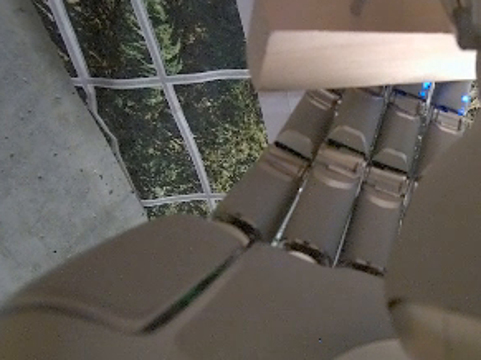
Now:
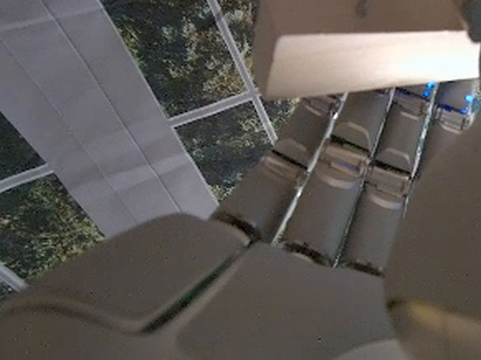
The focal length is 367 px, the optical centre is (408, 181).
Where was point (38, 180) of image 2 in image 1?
[241, 80]
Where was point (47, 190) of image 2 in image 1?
[244, 91]
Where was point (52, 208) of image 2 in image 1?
[241, 107]
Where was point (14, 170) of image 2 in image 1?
[228, 65]
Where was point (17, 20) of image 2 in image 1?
out of view
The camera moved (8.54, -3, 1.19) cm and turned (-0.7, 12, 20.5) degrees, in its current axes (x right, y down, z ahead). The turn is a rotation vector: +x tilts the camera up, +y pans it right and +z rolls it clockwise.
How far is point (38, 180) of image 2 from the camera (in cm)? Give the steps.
Match in image 1: (241, 80)
Lens distortion: small, but non-square pixels can throw off triangulation
Depth ~ 47.9 cm
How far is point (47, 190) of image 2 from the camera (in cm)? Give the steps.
Match in image 1: (244, 91)
Lens distortion: small, but non-square pixels can throw off triangulation
Depth ~ 48.7 cm
